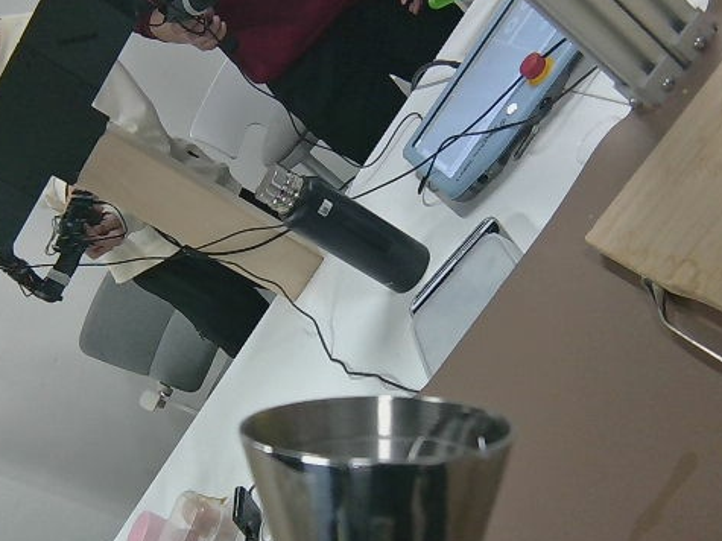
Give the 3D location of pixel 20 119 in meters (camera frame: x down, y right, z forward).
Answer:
(-0.212, -0.477, 0.976)

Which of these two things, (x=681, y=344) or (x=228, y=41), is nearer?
(x=681, y=344)

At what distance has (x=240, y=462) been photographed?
1057mm

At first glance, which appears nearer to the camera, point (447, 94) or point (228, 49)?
point (447, 94)

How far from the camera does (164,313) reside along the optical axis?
2.21 meters

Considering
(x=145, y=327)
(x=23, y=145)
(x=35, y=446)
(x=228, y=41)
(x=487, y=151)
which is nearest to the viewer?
(x=487, y=151)

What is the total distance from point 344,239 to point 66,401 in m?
2.00

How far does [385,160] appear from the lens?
1161 millimetres

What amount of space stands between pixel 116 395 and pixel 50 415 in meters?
0.24

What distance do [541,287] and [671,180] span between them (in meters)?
0.12

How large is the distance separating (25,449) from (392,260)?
2139mm

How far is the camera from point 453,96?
0.99 m

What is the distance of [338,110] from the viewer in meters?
1.48

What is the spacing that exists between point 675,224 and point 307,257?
78.0cm

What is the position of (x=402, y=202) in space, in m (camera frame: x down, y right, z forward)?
(-0.098, 0.059, 1.039)

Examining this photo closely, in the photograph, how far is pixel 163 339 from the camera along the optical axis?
7.246 ft

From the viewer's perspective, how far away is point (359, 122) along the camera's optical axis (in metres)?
1.50

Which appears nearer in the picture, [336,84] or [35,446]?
[336,84]

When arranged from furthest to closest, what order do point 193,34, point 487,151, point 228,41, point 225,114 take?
point 225,114 → point 228,41 → point 193,34 → point 487,151

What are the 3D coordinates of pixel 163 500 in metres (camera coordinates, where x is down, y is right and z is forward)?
(0.416, -0.357, 1.241)

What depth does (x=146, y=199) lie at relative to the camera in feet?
3.49

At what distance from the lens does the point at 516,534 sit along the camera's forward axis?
43.3 cm

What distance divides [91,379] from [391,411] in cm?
245.0
